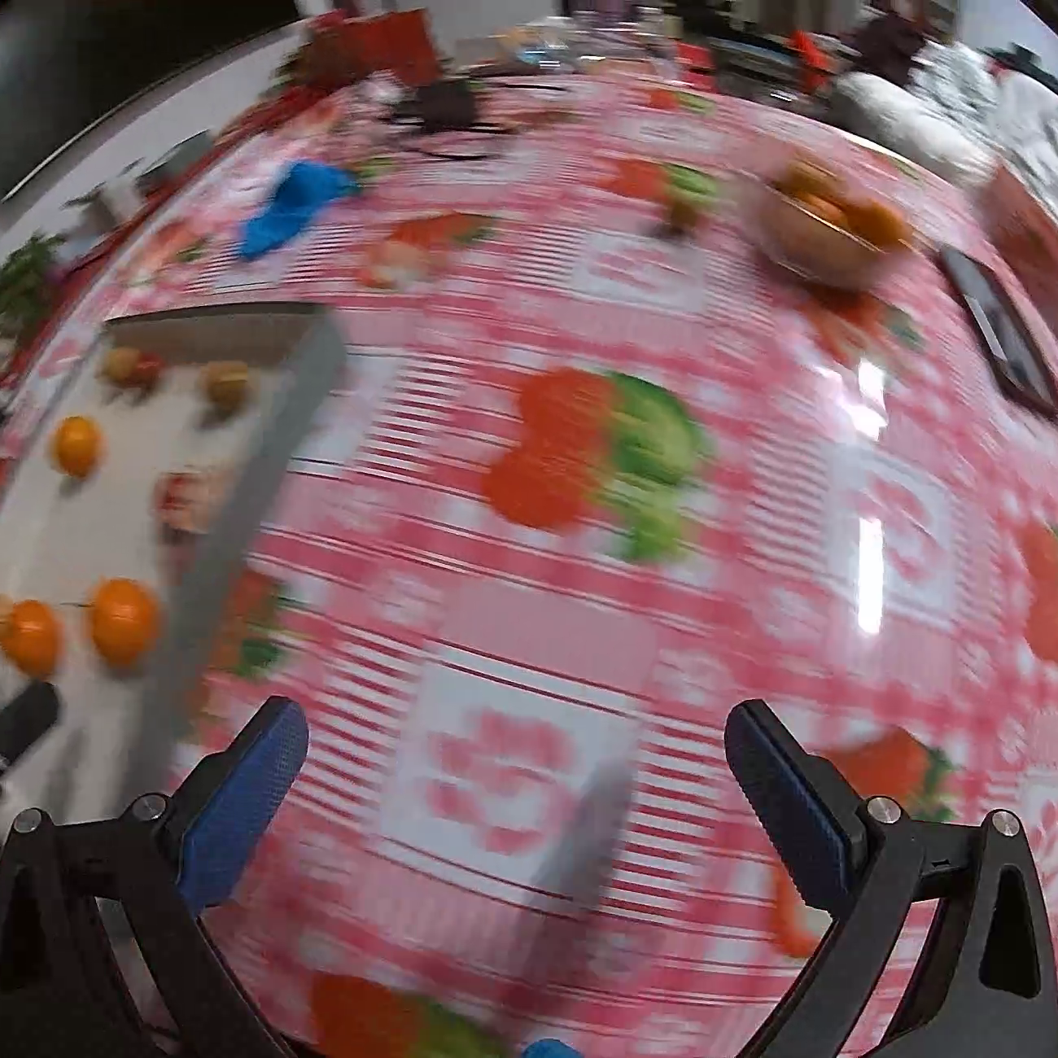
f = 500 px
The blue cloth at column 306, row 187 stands 33 millimeters high.
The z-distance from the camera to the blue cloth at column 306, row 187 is 267 millimeters.
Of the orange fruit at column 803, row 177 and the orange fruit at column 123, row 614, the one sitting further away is the orange fruit at column 803, row 177.
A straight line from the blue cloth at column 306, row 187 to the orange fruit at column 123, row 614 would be 313 millimeters long.
